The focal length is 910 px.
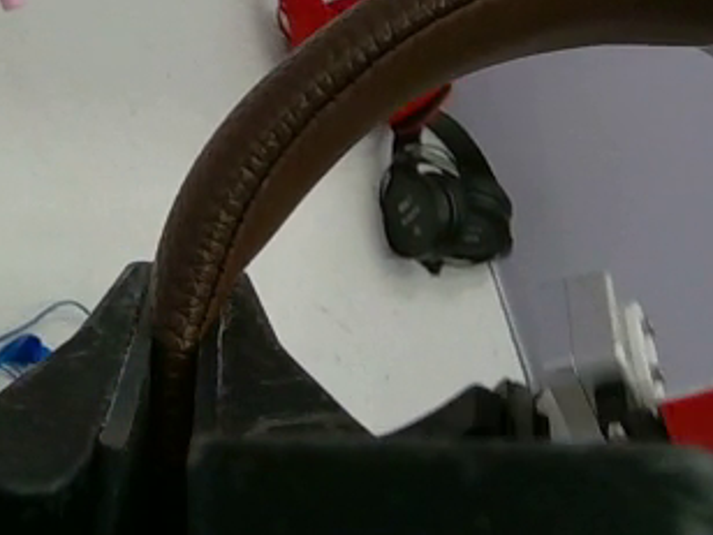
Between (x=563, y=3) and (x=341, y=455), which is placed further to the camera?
(x=563, y=3)

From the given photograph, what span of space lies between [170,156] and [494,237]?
28.3 centimetres

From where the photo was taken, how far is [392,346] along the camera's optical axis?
0.692 meters

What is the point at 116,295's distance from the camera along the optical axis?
123 millimetres

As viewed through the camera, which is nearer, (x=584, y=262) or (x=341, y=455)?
(x=341, y=455)

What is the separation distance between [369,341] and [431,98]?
19.4 cm

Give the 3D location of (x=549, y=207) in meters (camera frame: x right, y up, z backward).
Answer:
(0.175, 0.057, -0.866)

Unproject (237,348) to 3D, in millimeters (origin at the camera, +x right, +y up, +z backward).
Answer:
(-14, -9, -105)

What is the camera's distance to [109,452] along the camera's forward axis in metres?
0.075

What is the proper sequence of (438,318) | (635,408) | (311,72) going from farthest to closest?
(438,318) > (635,408) > (311,72)

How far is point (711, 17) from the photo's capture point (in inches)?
4.98

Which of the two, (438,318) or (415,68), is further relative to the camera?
(438,318)

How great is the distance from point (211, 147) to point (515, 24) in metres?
0.042

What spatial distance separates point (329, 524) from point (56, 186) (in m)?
0.502

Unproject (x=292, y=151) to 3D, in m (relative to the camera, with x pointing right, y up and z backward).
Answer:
(-0.008, 0.014, -0.110)

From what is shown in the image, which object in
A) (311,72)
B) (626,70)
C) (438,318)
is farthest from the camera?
(626,70)

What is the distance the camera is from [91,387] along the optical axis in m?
0.091

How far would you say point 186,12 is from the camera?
0.625 metres

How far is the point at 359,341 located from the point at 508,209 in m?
0.170

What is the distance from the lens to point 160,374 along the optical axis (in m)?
0.107

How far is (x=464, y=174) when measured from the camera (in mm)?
726

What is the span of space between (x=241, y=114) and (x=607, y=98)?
0.760 metres

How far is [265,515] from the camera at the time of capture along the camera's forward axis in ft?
0.111
